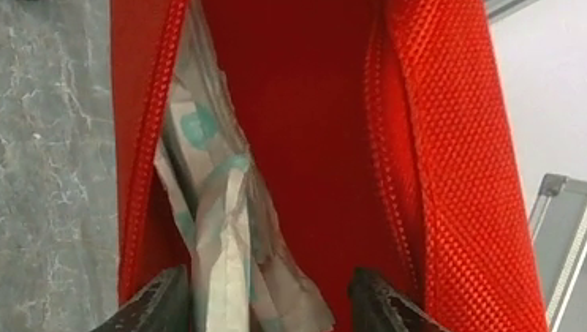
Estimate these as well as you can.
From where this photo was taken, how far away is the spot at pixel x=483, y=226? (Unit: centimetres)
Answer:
12.5
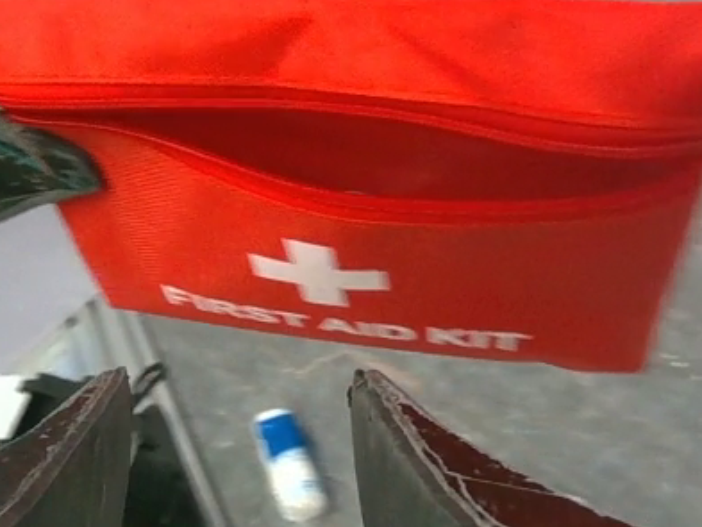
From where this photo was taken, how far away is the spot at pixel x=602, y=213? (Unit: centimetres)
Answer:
17.6
